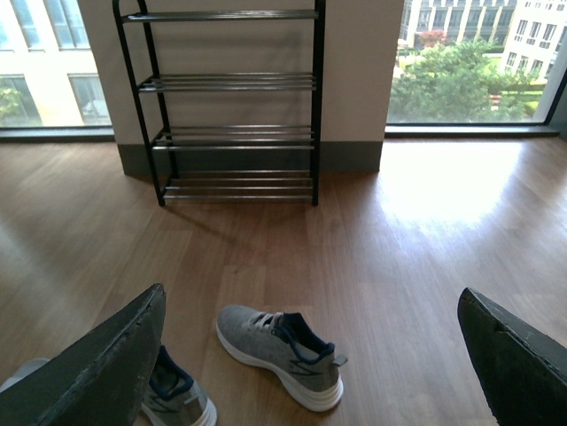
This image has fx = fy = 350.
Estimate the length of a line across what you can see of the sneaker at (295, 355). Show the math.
True size: about 24.5 cm
Edge pixels: (226, 307), (342, 388)
Size in pixels = sqrt((342 - 226)^2 + (388 - 307)^2) = 141 px
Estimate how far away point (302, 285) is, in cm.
80.5
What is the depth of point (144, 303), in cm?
8.6
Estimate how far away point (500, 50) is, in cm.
142.3
